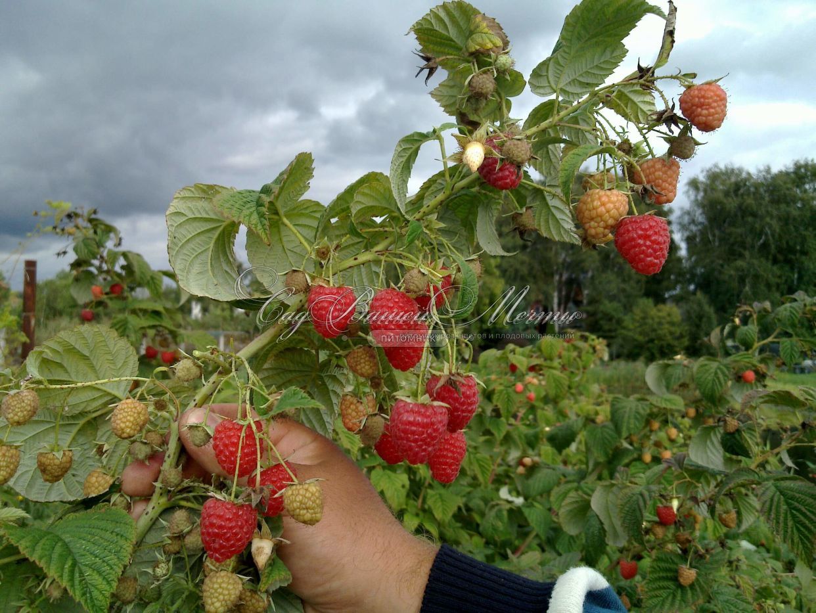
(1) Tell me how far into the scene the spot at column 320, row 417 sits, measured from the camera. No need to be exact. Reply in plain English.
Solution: It's 38 centimeters away.
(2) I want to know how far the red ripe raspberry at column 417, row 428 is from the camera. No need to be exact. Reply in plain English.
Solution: It's roughly 31 centimeters from the lens.
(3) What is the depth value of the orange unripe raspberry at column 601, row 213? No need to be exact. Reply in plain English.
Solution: About 33 centimeters from the camera.
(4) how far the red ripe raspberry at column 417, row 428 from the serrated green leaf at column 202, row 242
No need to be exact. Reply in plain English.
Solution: Straight line: 12 centimeters.
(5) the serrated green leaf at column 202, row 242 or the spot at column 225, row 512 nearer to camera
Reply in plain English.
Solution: That's the spot at column 225, row 512.
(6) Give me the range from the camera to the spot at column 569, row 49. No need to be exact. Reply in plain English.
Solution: 35 centimeters.
